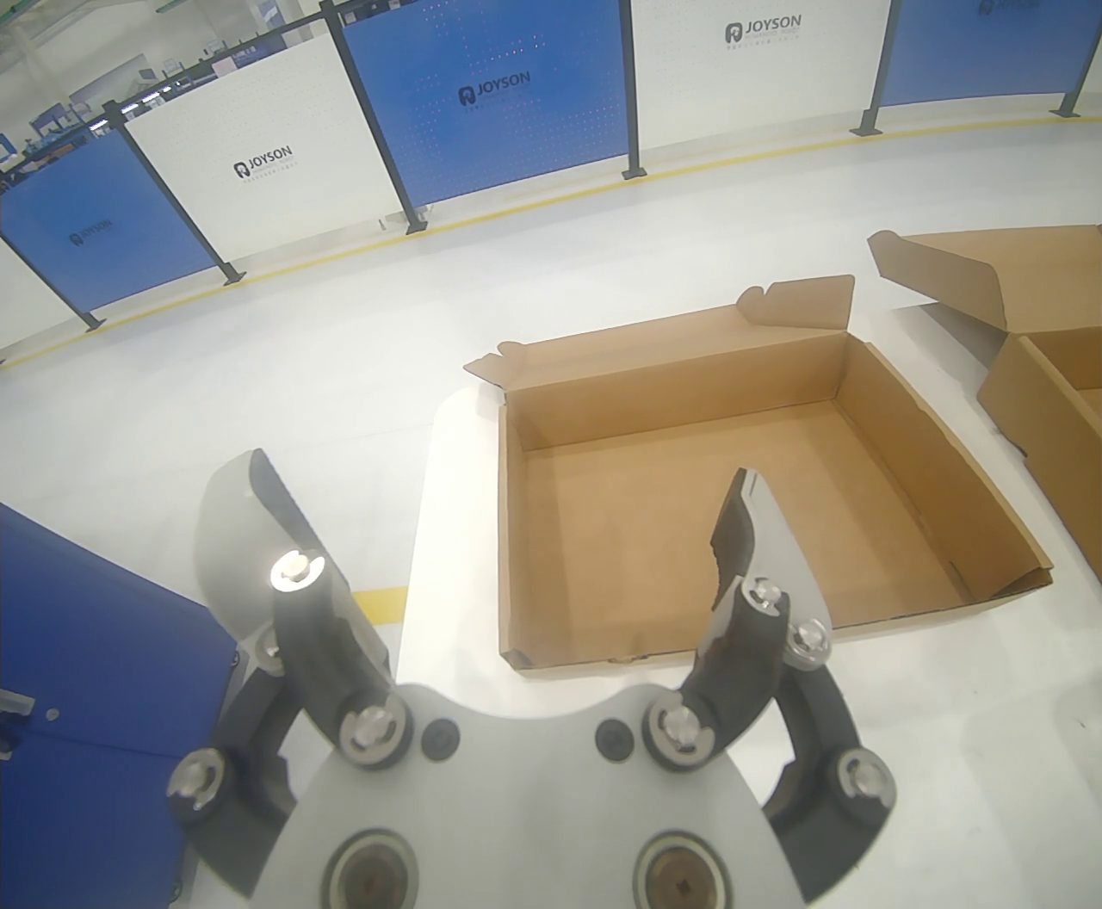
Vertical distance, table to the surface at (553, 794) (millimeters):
247
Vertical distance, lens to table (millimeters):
316
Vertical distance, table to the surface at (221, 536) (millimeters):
256
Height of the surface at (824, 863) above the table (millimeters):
229
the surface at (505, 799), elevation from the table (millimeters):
249
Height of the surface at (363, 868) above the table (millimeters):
252
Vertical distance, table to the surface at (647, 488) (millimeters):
0
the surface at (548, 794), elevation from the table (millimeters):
247
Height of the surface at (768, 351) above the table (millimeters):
60
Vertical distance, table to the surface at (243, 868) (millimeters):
245
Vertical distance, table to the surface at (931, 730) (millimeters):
0
